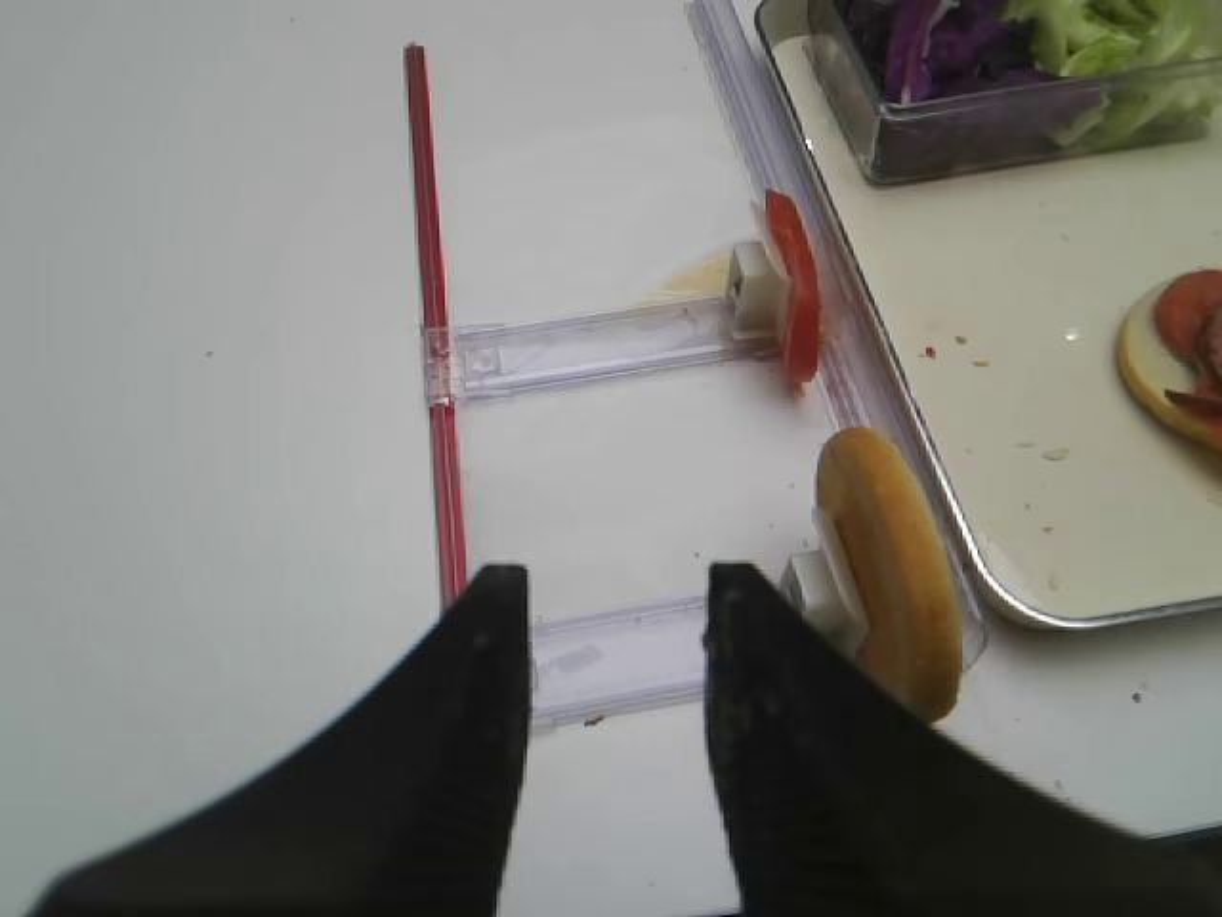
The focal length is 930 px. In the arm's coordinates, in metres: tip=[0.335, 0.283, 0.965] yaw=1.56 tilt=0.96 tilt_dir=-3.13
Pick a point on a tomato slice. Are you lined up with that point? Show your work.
Tomato slice: pixel (799, 335)
Spot straight below the gripper: (629, 872)
Error right in the picture ≈ 0.069 m
Error up in the picture ≈ 0.181 m
Picture right, in the arm's axes = (cos(yaw), sin(yaw)) = (cos(1.56), sin(1.56)) = (0.011, 1.000)
Picture up, in the arm's axes = (-sin(yaw), cos(yaw)) = (-1.000, 0.011)
Move = error right * picture right + error up * picture up = 0.069 * (0.011, 1.000) + 0.181 * (-1.000, 0.011) = (-0.180, 0.071) m
New position = tip + move = (0.335, 0.283) + (-0.180, 0.071) = (0.155, 0.354) m
Length of the move = sqrt((-0.180)^2 + 0.071^2) = 0.193 m
Lined up (within 0.02 m)? 0.193 >= 0.02, so no
